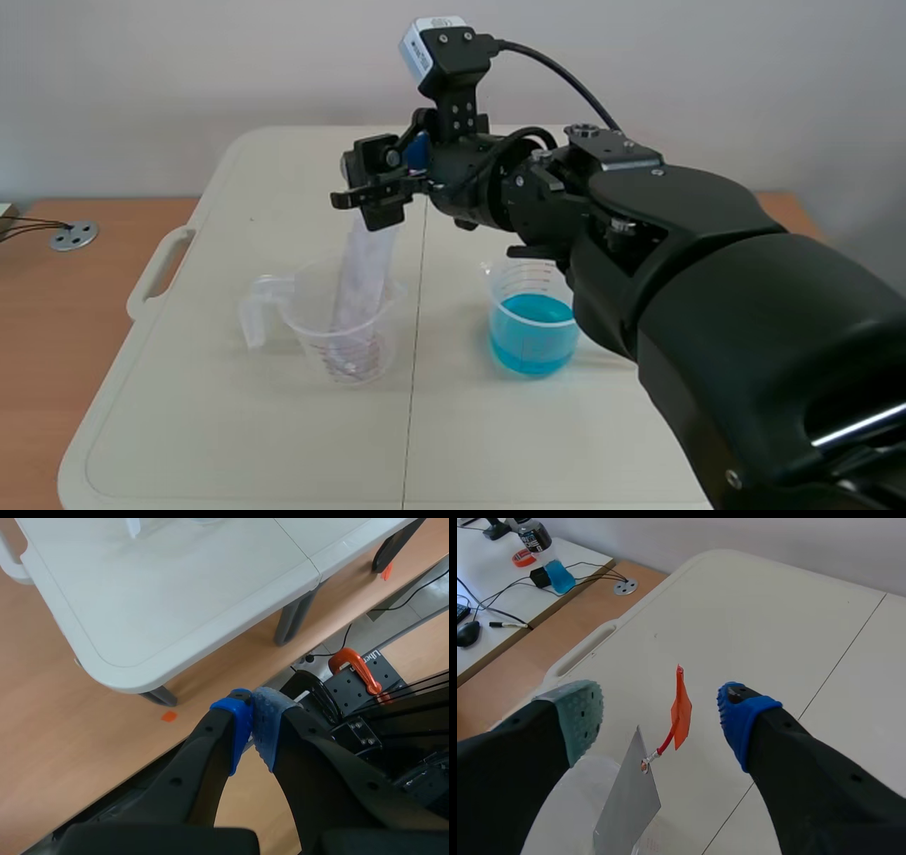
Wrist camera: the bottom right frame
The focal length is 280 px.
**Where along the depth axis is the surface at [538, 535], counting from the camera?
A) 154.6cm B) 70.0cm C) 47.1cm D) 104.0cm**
B) 70.0cm

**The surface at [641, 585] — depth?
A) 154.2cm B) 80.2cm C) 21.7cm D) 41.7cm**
B) 80.2cm

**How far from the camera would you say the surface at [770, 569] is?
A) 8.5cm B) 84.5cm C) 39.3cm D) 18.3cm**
C) 39.3cm

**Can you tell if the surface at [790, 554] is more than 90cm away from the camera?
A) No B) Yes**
A) No

